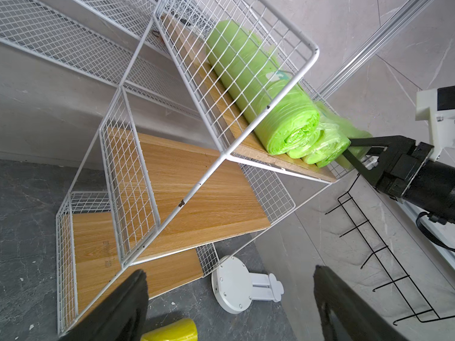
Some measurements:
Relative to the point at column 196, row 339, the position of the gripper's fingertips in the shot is higher.
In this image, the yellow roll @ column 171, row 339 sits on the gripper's left.
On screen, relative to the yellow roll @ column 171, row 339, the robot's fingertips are higher.
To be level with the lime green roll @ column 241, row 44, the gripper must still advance 14.6 centimetres.
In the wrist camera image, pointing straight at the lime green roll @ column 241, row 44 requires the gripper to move up.
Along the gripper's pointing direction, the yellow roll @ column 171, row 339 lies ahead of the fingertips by 13.2 centimetres.
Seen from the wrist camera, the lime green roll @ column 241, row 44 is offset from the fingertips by 0.9 centimetres right.
